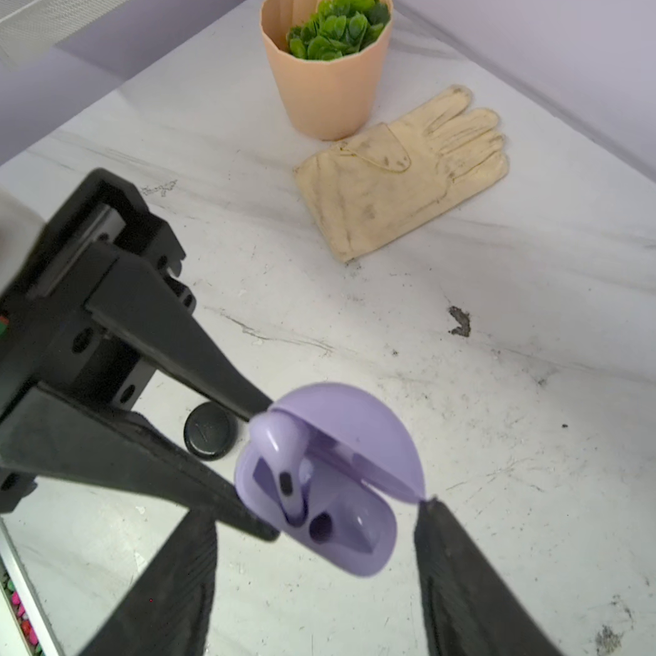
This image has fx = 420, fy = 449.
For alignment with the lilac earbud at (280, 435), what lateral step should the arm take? Left 0.3 inches
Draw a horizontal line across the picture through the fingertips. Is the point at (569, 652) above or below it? Below
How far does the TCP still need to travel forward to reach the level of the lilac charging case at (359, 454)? 0.7 inches
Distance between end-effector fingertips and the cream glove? 16.8 inches
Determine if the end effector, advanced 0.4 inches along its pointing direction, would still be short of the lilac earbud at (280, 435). Yes
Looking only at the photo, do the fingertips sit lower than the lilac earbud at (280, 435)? Yes
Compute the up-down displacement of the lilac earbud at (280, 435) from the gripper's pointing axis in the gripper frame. Up 0.1 inches
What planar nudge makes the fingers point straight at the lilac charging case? Right 0.5 inches / up 0.1 inches
